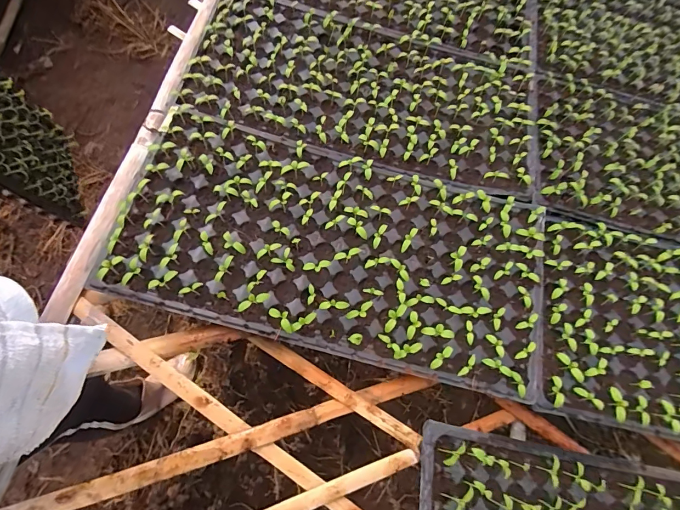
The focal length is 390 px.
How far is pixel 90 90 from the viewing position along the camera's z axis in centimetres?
169.9

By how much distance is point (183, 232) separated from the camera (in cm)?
53.3

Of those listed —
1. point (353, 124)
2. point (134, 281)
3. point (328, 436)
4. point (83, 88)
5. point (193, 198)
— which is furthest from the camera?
point (83, 88)

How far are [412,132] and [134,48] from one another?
1.81 metres

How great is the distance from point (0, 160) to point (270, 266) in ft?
2.02

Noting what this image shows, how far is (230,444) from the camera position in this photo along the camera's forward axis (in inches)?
19.54

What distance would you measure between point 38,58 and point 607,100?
2233mm

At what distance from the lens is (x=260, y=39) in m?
0.70

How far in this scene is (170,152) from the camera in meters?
0.58

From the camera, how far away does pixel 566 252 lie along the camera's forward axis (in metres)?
0.64

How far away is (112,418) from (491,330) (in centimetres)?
81.6

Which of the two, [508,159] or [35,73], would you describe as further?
[35,73]

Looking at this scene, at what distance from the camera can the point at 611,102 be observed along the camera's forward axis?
781mm

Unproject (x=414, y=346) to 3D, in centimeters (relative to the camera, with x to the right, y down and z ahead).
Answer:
(9.9, 12.0, 51.3)

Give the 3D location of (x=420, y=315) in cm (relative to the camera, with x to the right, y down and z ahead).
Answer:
(11.5, 8.7, 55.9)

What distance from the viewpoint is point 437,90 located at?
0.70m

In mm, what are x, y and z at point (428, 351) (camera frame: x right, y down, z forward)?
(122, 134, 538)

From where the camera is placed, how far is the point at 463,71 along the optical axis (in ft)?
2.45

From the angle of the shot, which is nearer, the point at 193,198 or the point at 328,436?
the point at 193,198

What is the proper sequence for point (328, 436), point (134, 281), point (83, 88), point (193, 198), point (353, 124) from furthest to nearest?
point (83, 88), point (328, 436), point (353, 124), point (193, 198), point (134, 281)

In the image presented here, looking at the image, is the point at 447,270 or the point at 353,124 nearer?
the point at 447,270

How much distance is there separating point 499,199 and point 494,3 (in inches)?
19.30

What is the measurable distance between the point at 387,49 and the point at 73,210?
0.80m
